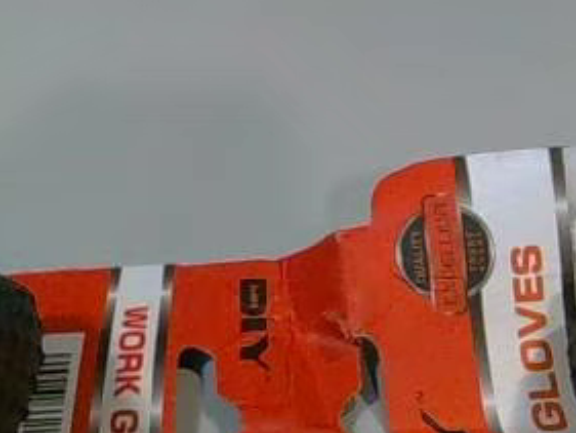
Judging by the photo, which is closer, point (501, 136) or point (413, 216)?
point (413, 216)

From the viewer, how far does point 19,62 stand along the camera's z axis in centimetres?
15.7

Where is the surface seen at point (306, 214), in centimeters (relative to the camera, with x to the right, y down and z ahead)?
(0.3, 0.0, 12.5)

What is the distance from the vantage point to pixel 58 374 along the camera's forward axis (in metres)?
0.104

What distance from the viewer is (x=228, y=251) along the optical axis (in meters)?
0.119

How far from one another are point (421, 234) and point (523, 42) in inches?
2.61

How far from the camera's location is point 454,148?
13.6 centimetres

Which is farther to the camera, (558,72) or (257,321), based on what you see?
(558,72)

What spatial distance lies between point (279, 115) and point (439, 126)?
0.027 m

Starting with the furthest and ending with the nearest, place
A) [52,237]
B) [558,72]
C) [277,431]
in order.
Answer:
[558,72] > [52,237] > [277,431]

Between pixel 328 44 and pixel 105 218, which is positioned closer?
pixel 105 218

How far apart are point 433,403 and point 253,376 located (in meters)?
0.023

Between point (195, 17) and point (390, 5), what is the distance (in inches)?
1.58

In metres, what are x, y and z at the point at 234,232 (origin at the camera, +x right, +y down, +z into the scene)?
(-0.008, 0.002, 0.122)

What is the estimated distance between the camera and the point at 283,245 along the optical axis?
120 millimetres

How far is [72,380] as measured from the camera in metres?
0.103

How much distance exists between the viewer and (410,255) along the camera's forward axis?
0.111 meters

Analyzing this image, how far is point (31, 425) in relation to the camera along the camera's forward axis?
3.91 inches

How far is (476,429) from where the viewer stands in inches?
3.98

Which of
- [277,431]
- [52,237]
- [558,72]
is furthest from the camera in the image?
[558,72]

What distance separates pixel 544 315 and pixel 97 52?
0.098m

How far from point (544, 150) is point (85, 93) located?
0.082 meters

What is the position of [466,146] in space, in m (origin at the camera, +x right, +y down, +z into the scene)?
(0.029, -0.012, 0.136)
